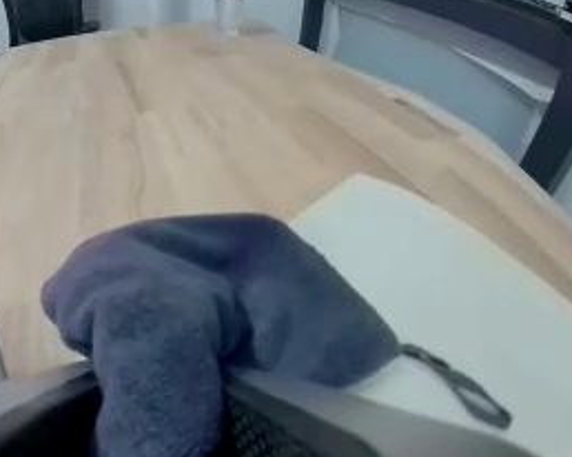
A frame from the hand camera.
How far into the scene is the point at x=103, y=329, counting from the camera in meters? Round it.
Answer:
0.08 m
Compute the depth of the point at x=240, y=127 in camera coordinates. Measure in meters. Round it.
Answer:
0.38 m
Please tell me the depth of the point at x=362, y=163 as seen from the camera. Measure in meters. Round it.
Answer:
0.37 m
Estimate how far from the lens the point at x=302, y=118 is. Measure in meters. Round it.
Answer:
0.42 m
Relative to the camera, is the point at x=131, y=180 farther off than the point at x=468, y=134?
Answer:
no
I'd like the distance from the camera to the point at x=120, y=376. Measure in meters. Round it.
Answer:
0.07 m
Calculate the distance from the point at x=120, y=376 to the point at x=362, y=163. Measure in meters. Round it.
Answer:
0.34 m
